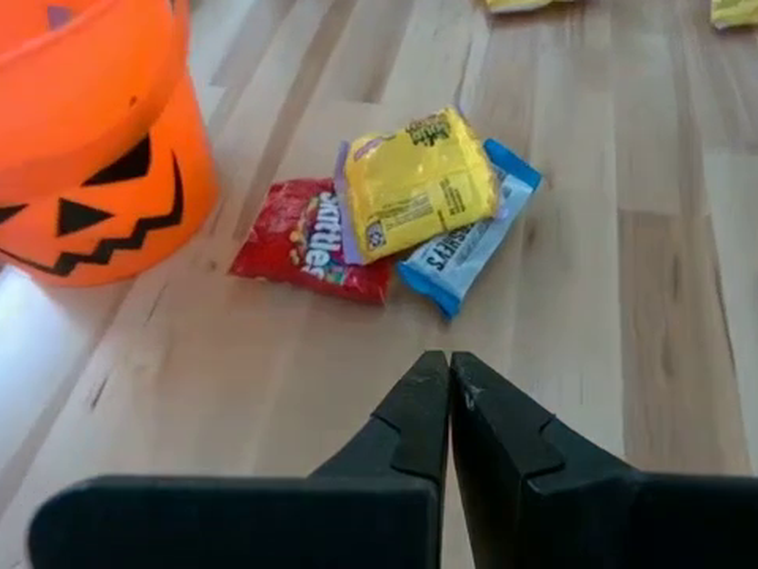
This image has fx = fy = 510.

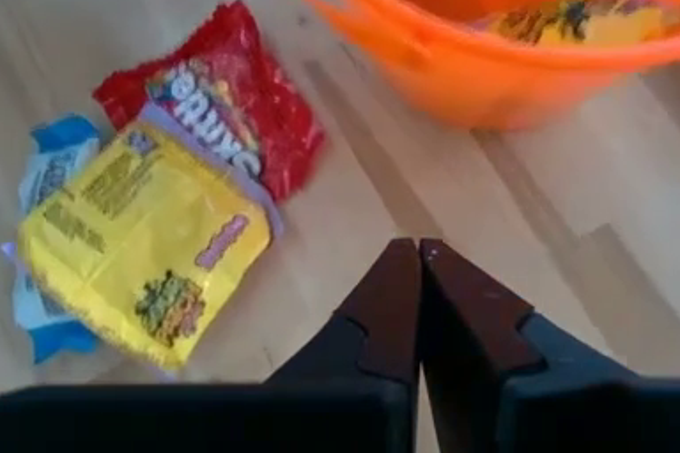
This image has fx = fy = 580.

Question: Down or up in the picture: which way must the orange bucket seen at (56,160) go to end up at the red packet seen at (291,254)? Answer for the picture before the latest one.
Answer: Down

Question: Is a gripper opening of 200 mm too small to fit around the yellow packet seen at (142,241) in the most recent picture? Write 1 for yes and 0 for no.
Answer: 0

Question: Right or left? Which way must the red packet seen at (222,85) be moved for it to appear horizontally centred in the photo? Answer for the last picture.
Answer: Right

